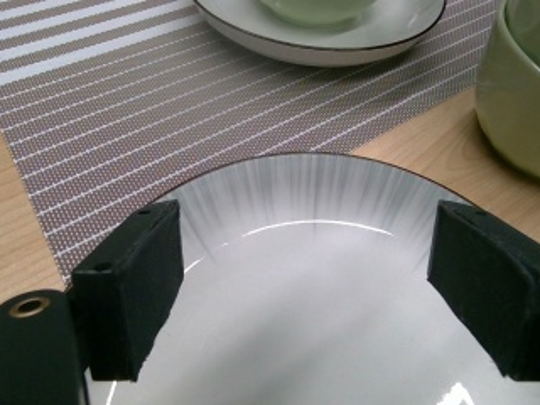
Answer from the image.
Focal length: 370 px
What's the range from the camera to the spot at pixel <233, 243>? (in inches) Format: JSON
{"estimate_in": 6.2}

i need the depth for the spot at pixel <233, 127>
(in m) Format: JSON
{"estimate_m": 0.212}

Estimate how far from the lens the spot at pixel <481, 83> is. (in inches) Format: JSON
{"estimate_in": 7.6}

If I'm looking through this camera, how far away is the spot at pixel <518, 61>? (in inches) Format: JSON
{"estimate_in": 6.3}

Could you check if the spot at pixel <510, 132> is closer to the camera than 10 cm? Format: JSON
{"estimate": false}

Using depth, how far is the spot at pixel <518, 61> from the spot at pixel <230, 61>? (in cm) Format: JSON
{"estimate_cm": 16.2}

